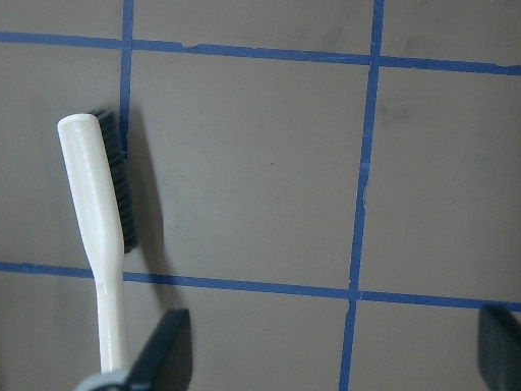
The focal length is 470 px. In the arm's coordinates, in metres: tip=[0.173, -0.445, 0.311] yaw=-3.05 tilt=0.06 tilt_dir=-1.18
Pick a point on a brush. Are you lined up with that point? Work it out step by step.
Brush: at (90, 141)
Going straight down, the gripper lands at: (318, 191)
Error right in the image ≈ -0.203 m
Error up in the image ≈ 0.057 m
Image right, in the arm's axes = (cos(yaw), sin(yaw)) = (cos(-3.05), sin(-3.05)) = (-0.996, -0.091)
Image up, in the arm's axes = (-sin(yaw), cos(yaw)) = (0.091, -0.996)
Move = error right · image right + error up · image up = -0.203 · (-0.996, -0.091) + 0.057 · (0.091, -0.996) = (0.207, -0.038) m
Goal = tip + move = (0.173, -0.445) + (0.207, -0.038) = (0.380, -0.483) m
Distance to move = √(0.207² + (-0.038)²) = 0.210 m
Lined up (within 0.02 m)? 0.210 ≥ 0.02, so no
